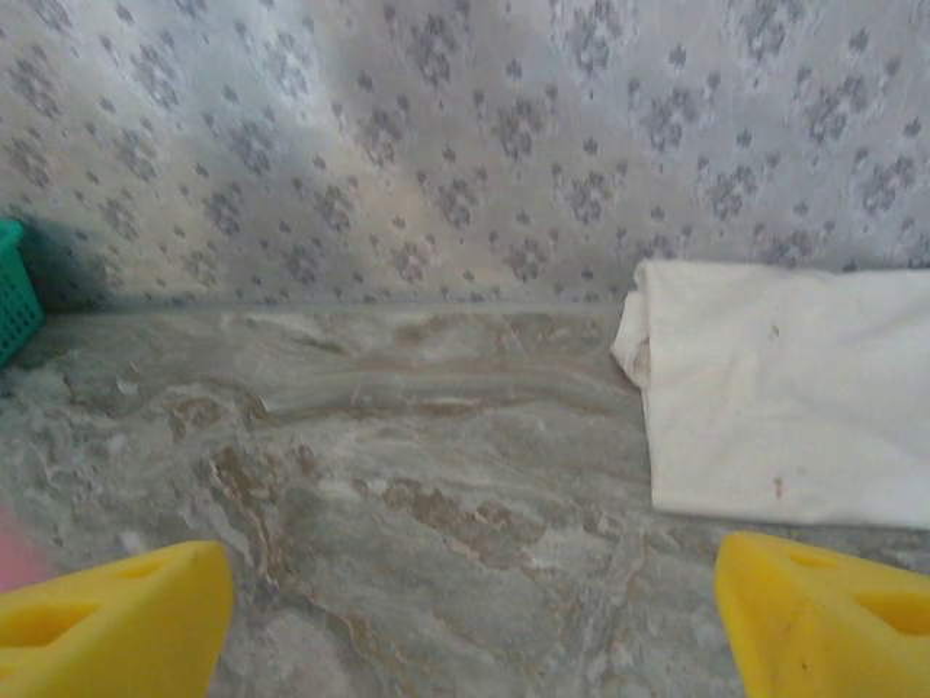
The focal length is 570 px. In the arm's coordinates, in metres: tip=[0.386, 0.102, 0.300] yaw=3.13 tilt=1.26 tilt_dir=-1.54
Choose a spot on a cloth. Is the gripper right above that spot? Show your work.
Cloth: at (782, 381)
Spot straight below the gripper: below the picture
Gap right in the picture ≈ 0.203 m
Gap up in the picture ≈ 0.246 m
Picture right, in the arm's axes = (cos(yaw), sin(yaw)) = (cos(3.13), sin(3.13)) = (-1.000, 0.012)
Picture up, in the arm's axes = (-sin(yaw), cos(yaw)) = (-0.012, -1.000)
Move = gap right · picture right + gap up · picture up = 0.203 · (-1.000, 0.012) + 0.246 · (-0.012, -1.000) = (-0.206, -0.244) m
New position = tip + move = (0.386, 0.102) + (-0.206, -0.244) = (0.180, -0.142) m
Distance to move = √((-0.206)² + (-0.244)²) = 0.319 m
Lined up (within 0.02 m)? 0.319 ≥ 0.02, so no
